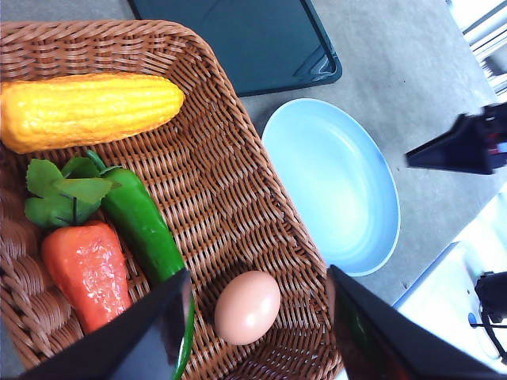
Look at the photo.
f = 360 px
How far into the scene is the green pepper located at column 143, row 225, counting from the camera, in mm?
It's about 240 millimetres away.

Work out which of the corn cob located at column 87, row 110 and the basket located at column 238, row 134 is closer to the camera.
That's the corn cob.

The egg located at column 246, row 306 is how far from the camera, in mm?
260 millimetres from the camera.

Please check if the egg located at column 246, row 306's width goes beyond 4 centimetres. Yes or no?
yes

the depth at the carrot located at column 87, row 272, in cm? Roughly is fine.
I'd say 21 centimetres.

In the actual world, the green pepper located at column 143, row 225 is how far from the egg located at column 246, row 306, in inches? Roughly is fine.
Somewhere around 4 inches.

